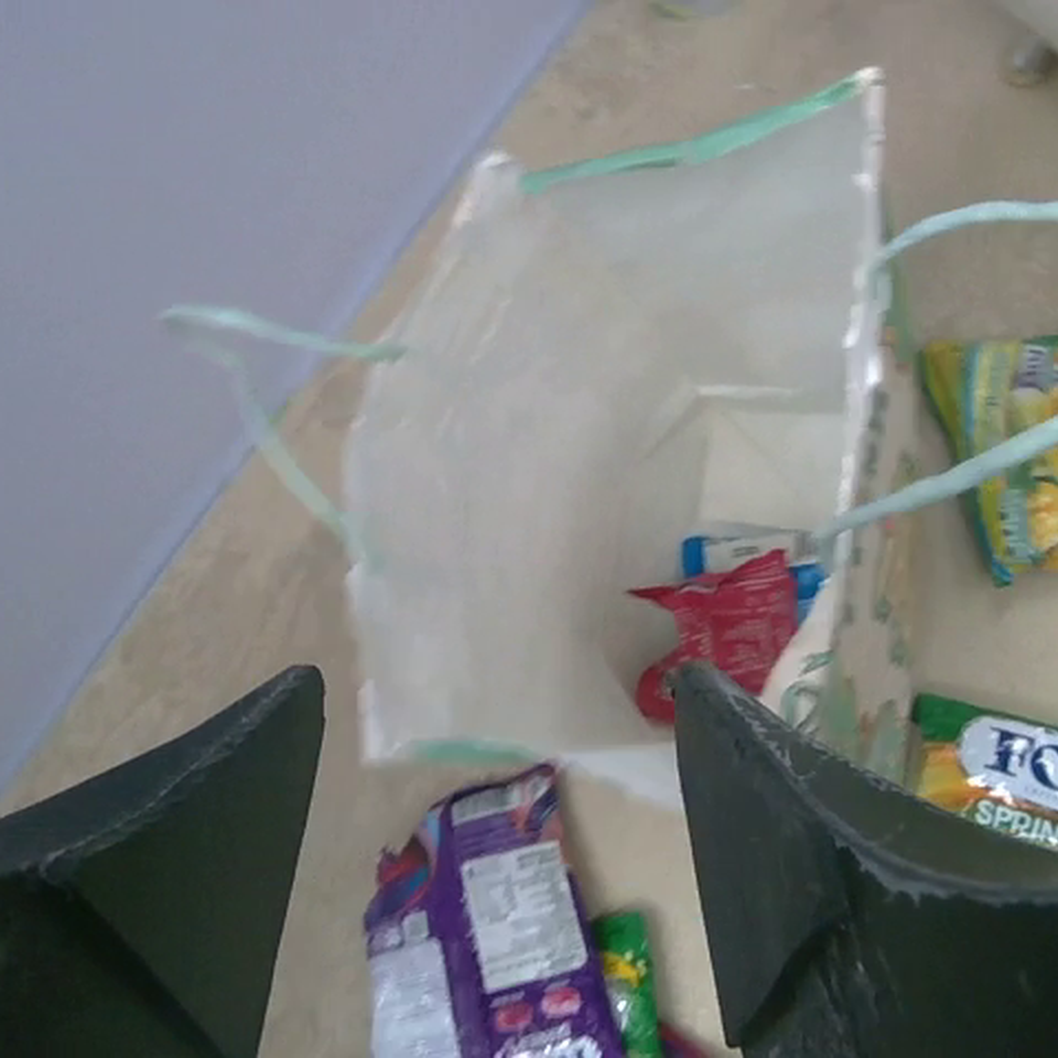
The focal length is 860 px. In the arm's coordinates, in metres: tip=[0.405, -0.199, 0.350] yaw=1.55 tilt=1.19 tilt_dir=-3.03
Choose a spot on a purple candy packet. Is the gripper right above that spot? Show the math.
Purple candy packet: at (481, 957)
Spot straight below the gripper: (725, 784)
Gap right in the image: about -0.116 m
Gap up in the image: about -0.080 m
Image right, in the arm's axes = (cos(yaw), sin(yaw)) = (cos(1.55), sin(1.55)) = (0.021, 1.000)
Image up, in the arm's axes = (-sin(yaw), cos(yaw)) = (-1.000, 0.021)
Move = gap right * image right + gap up * image up = -0.116 * (0.021, 1.000) + (-0.080) * (-1.000, 0.021) = (0.078, -0.118) m
Goal = tip + move = (0.405, -0.199) + (0.078, -0.118) = (0.483, -0.317) m
Distance to move = sqrt(0.078^2 + (-0.118)^2) = 0.141 m
Lined up (within 0.02 m)? 0.141 >= 0.02, so no
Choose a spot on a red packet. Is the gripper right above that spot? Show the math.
Red packet: at (737, 618)
Spot straight below the gripper: (725, 784)
Gap right in the image: about 0.016 m
Gap up in the image: about 0.078 m
Image right, in the arm's axes = (cos(yaw), sin(yaw)) = (cos(1.55), sin(1.55)) = (0.021, 1.000)
Image up, in the arm's axes = (-sin(yaw), cos(yaw)) = (-1.000, 0.021)
Move = gap right * image right + gap up * image up = 0.016 * (0.021, 1.000) + 0.078 * (-1.000, 0.021) = (-0.078, 0.018) m
Goal = tip + move = (0.405, -0.199) + (-0.078, 0.018) = (0.327, -0.181) m
Distance to move = sqrt((-0.078)^2 + 0.018^2) = 0.080 m
Lined up (within 0.02 m)? 0.080 >= 0.02, so no
